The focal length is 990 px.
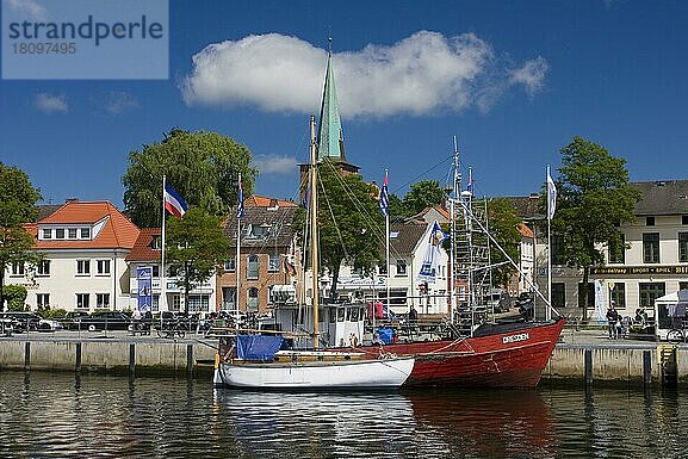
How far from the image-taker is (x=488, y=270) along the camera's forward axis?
153 ft

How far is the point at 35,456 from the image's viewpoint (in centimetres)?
2496

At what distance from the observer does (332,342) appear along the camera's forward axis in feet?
138

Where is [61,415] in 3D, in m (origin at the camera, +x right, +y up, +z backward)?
(-9.33, -6.14, -32.65)

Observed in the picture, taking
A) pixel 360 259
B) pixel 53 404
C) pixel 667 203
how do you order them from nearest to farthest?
pixel 53 404
pixel 360 259
pixel 667 203

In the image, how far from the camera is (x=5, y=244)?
66.3 m

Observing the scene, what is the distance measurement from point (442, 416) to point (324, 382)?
7956 mm

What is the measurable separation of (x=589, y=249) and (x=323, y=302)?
2923 centimetres

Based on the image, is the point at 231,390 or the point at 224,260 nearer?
the point at 231,390

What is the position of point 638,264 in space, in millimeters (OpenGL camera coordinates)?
(21423, -2516, -71809)

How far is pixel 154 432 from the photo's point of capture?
29.1 metres

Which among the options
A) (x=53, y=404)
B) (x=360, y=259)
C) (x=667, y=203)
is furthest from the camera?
(x=667, y=203)

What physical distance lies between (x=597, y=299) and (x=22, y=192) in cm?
4270

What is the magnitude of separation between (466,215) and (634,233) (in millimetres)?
32794

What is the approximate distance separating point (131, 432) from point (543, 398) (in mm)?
15437

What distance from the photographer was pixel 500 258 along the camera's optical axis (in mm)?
65468

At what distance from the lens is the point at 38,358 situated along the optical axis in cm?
4814

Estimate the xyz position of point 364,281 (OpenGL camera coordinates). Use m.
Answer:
(1.52, -3.94, -74.12)

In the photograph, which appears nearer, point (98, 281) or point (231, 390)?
point (231, 390)

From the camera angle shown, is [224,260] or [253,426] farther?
[224,260]

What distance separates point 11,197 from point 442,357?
44051 mm

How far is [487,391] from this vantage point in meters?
38.9

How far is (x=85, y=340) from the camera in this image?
4819 centimetres
